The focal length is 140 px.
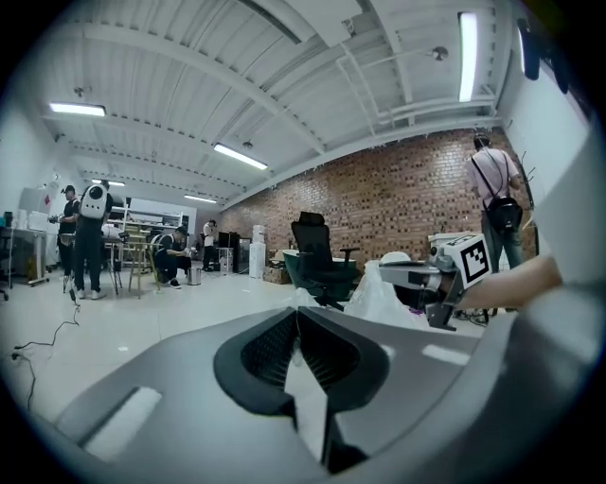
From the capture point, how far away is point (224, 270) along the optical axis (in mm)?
4006

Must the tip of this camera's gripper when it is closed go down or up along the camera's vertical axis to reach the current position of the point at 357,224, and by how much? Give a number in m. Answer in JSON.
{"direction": "up", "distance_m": 0.316}

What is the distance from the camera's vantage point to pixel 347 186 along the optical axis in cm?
238.1

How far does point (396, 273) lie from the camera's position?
0.198 m

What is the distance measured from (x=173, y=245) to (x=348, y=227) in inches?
123.11

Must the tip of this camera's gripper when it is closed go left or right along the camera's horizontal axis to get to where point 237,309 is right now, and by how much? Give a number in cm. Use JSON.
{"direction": "left", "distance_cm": 67.7}

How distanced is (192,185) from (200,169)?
1.183 meters

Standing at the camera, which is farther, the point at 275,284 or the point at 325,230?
the point at 275,284

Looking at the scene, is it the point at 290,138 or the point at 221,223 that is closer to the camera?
the point at 290,138

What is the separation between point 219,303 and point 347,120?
11.308ft

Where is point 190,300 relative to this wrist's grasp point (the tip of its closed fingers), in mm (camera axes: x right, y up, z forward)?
(-1371, -704, 1368)

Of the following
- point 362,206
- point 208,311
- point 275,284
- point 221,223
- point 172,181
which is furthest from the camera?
point 221,223

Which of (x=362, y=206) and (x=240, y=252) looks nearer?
(x=362, y=206)

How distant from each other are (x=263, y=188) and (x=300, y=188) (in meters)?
1.403

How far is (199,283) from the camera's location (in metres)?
2.289

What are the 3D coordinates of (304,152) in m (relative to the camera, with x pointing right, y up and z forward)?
(0.128, 2.016, 2.972)

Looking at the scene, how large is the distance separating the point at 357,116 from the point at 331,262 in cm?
249.8

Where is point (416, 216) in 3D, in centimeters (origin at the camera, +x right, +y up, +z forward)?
(167.0, 34.9, 169.0)

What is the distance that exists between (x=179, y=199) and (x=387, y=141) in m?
6.576

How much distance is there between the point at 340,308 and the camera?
1.212 meters

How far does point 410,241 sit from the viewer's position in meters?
1.727

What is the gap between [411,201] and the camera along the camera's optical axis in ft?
5.692

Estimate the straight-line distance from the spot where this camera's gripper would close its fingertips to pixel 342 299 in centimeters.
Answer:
177.2

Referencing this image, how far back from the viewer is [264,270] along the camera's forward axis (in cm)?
297.1

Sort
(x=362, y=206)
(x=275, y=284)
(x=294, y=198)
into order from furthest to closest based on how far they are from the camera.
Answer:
(x=294, y=198) → (x=275, y=284) → (x=362, y=206)

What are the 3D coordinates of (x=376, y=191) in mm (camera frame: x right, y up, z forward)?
(1246, 791, 2070)

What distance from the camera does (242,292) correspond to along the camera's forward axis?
2.040 m
